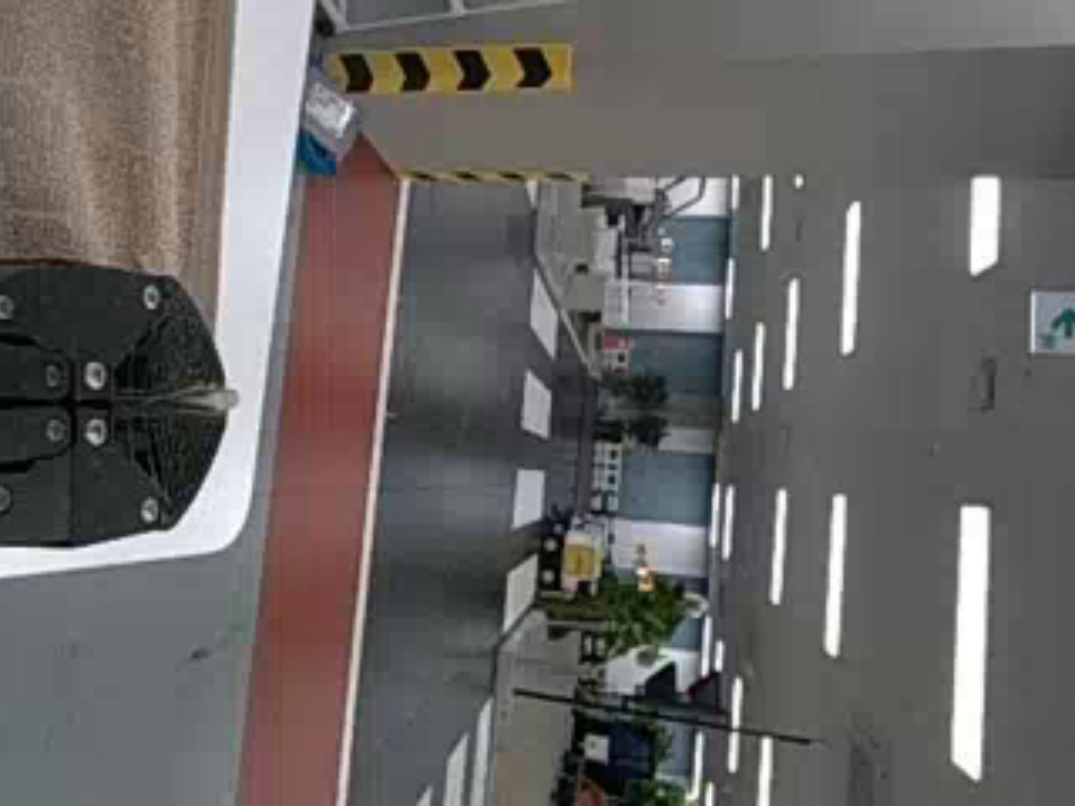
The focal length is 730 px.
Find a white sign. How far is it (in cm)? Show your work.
Position in the image: (1066, 310)
Opposite edges: (1069, 293), (1069, 354)
Span in the image = 354 - 293 = 61 px
True span: about 21.5 cm
Distance from the camera = focal length * true span / span in the image = 730 * 21.5 / 61 = 257.3 cm
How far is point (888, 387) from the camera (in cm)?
493.7
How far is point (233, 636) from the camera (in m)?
2.064
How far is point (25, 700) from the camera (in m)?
1.338
